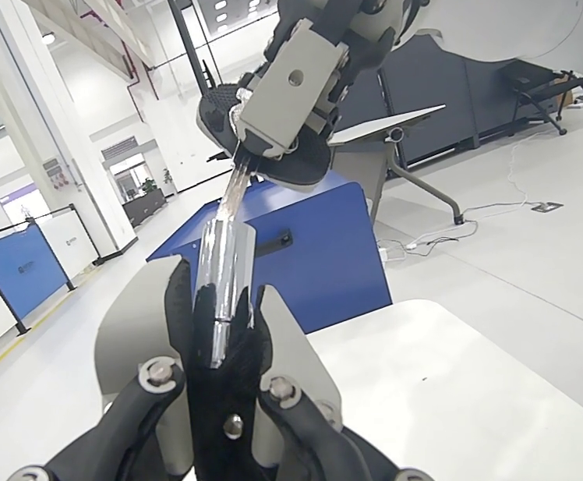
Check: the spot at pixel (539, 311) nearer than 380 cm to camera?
yes
